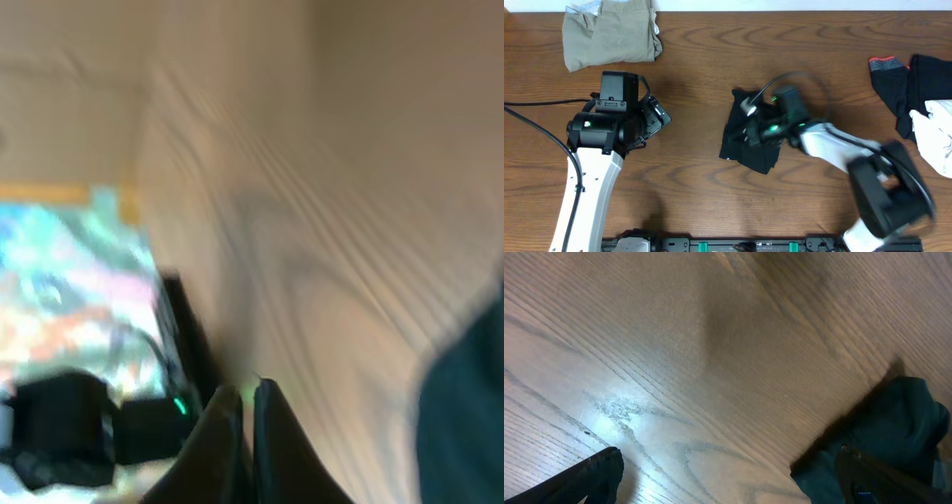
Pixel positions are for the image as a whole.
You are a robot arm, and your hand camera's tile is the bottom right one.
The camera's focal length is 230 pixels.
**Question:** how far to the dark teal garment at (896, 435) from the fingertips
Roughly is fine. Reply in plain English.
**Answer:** The straight-line distance between the gripper tips and the dark teal garment at (896, 435) is 33 cm.

